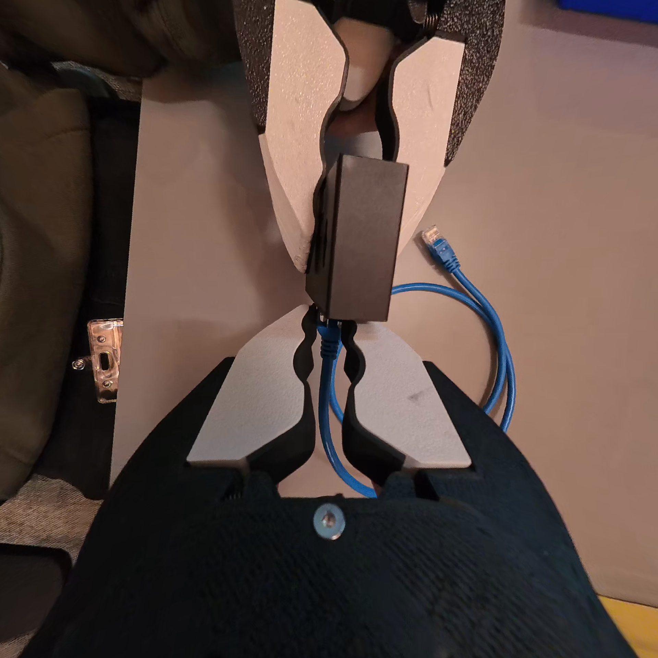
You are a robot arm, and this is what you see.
(1) Judging by depth only, is the point at column 524, row 176 nearer to the viewer than the point at column 325, row 60? (yes/no)
Solution: No.
(2) In this picture, how far from the camera is the point at column 247, row 384?
Solution: 8.4 centimeters.
(3) Estimate depth: the point at column 250, row 252.
Solution: 21.8 centimeters.
(4) So how far away from us is the point at column 344, row 543 in this picture?
Solution: 4.7 centimeters.
